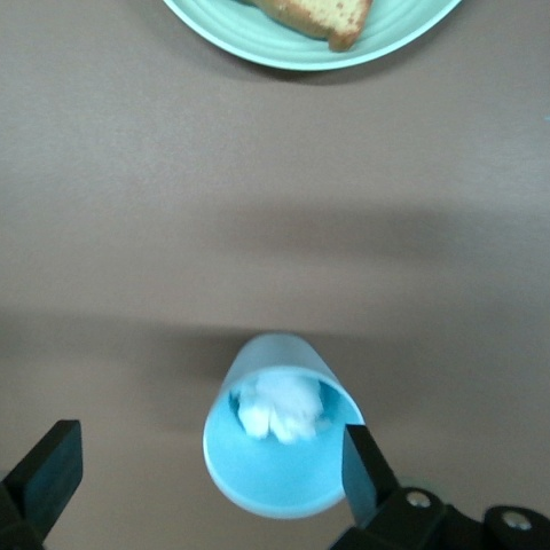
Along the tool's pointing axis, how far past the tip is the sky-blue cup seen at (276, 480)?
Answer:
0.067 m
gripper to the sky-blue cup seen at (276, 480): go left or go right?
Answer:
right
